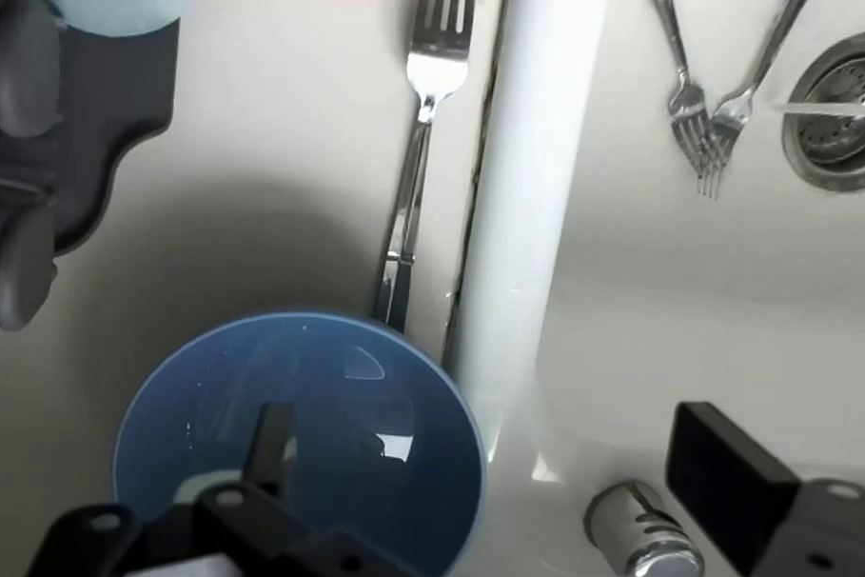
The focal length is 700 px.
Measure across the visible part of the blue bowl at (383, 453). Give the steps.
Real size ≈ 15.9 cm
Edges: (137, 394), (483, 469)
Size in pixels = √((483 - 137)² + (469 - 394)²) = 354 px
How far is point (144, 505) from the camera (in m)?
0.328
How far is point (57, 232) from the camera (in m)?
0.312
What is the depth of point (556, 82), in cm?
31.5
